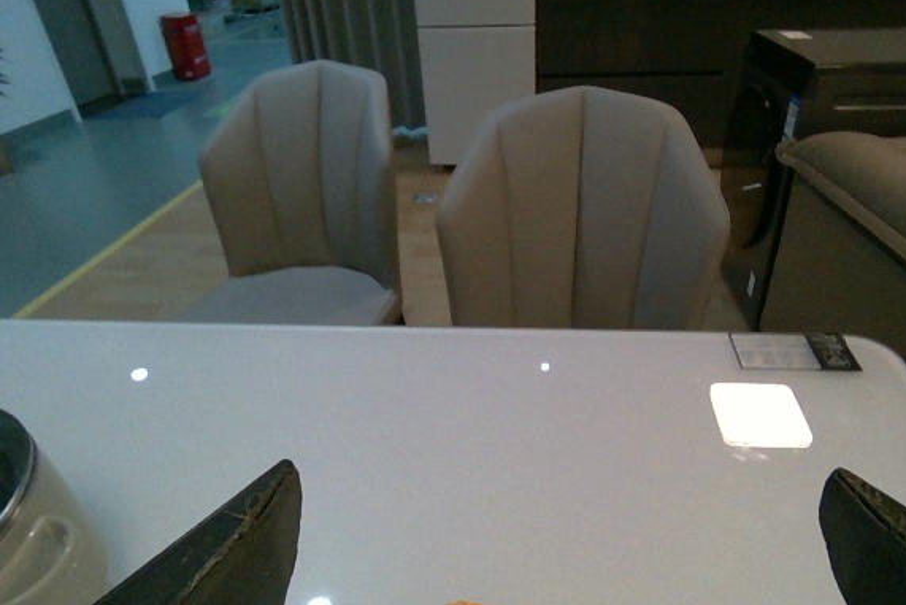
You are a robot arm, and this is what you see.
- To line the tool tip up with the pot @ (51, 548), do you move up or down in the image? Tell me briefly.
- Direction: down.
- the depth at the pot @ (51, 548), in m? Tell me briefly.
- I'd say 0.384 meters.
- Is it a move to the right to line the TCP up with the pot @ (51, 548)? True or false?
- false
